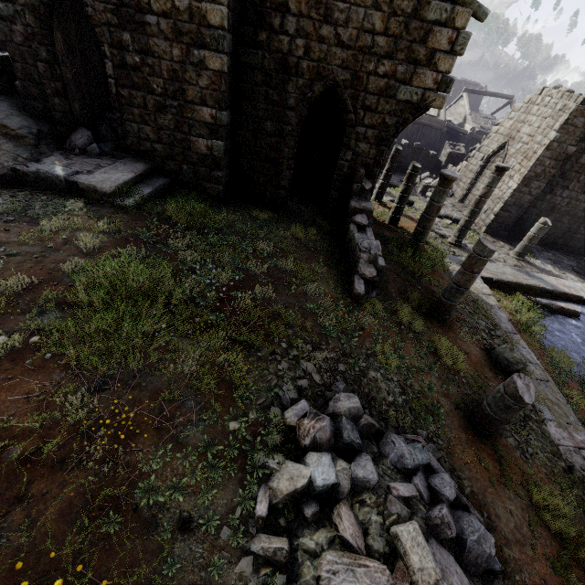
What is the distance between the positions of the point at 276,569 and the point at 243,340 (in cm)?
312

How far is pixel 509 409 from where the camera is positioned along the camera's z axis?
216 inches

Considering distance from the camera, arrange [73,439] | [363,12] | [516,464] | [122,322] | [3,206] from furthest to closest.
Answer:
1. [363,12]
2. [3,206]
3. [516,464]
4. [122,322]
5. [73,439]

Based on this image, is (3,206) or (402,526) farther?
(3,206)

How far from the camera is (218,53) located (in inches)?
289

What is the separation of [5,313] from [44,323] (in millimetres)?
662

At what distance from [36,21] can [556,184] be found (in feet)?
71.6

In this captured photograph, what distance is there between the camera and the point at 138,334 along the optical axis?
428 centimetres

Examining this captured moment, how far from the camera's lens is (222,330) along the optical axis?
5.19m

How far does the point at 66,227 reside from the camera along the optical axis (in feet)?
20.5

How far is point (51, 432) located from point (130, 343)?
4.19 feet

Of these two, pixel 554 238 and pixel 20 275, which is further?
pixel 554 238

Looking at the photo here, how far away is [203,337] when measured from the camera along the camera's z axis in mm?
4973

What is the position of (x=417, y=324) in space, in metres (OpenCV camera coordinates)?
(3.31, 0.86, 7.75)

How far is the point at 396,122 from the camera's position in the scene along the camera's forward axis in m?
8.68

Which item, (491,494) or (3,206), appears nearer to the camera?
(491,494)

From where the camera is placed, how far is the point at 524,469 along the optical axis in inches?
224

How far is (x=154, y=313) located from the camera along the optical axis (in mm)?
4461

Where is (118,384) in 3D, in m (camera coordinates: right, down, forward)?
(-2.21, 1.17, 3.71)

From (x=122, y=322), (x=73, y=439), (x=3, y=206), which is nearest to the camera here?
(x=73, y=439)

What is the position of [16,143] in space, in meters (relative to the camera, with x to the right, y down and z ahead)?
(-7.42, -4.00, 7.87)

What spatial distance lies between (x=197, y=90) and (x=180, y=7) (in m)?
1.60

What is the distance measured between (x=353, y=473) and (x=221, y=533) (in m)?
1.78
